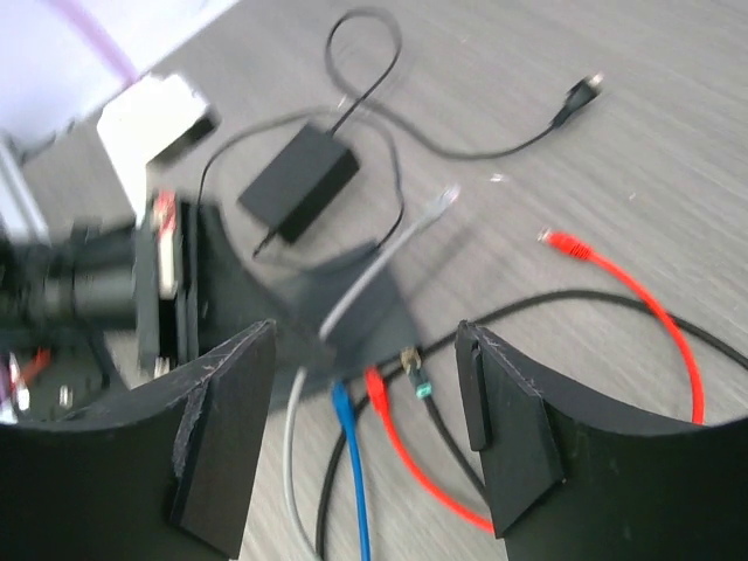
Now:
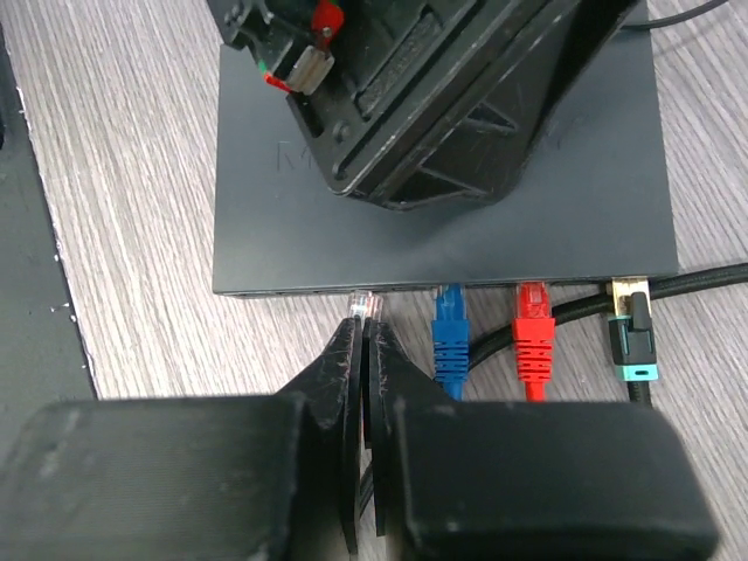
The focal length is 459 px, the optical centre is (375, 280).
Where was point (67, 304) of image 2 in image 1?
hidden
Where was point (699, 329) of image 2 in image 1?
[453, 364]
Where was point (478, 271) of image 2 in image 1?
[342, 372]
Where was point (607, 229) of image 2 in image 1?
[388, 336]
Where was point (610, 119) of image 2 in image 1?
[377, 291]
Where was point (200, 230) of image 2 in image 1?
hidden
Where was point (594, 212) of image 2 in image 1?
[381, 331]
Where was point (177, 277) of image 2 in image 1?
hidden
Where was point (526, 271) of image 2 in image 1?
[361, 365]
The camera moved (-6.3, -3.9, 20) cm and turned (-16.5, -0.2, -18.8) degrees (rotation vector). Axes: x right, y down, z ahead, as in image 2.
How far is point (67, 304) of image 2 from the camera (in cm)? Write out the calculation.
Match in image 1: hidden, so can't triangulate
Depth by eye ≈ 19.9 cm
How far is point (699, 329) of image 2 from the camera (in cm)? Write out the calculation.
Match in image 1: (453, 364)
Lens distortion: small
With the camera's turn undone = (453, 364) rotated by (16.5, 0.2, 18.8) degrees = (444, 254)
Disparity in x = 444 - 699 = -255 px
Pixels from centre = 444 - 375 = 69 px
Depth = (focal length × move right - pixels from centre × move ahead) / disparity = (459 × (-6.3) - 69 × 20) / (-255) = (-2891.7 - 1380) / (-255) = -4271.7 / (-255) = 16.8 cm
